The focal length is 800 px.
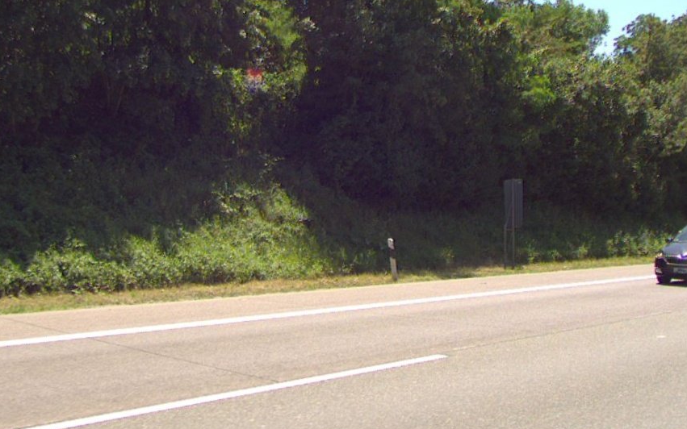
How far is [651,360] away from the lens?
8838mm

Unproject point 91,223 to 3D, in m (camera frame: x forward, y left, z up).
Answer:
(17.87, 5.81, -0.20)

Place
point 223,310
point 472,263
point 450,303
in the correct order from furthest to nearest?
1. point 472,263
2. point 450,303
3. point 223,310

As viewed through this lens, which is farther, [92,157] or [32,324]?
[92,157]

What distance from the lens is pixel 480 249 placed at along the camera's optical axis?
90.6ft

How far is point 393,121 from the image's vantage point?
27.1 m

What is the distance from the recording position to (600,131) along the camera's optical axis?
37.9 metres

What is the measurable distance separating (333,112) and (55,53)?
12.6 metres

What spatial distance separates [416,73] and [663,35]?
26900 millimetres

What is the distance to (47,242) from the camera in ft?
53.8

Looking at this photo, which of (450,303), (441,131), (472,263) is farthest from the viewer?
(441,131)

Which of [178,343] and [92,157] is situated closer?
[178,343]

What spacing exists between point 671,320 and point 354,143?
50.8ft

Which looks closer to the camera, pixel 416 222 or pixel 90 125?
pixel 90 125

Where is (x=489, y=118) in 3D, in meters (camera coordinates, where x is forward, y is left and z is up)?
(32.04, -5.51, 3.57)

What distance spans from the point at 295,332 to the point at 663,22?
54753 mm

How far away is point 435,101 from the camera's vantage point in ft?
99.0

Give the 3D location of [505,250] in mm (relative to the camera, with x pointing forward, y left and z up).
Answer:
(28680, -5486, -1190)

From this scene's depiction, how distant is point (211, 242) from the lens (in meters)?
19.2

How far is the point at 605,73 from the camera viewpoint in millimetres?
37542

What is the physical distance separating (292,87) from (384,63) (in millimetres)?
6787

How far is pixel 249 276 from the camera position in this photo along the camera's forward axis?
1878cm

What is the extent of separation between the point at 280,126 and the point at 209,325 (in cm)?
1856
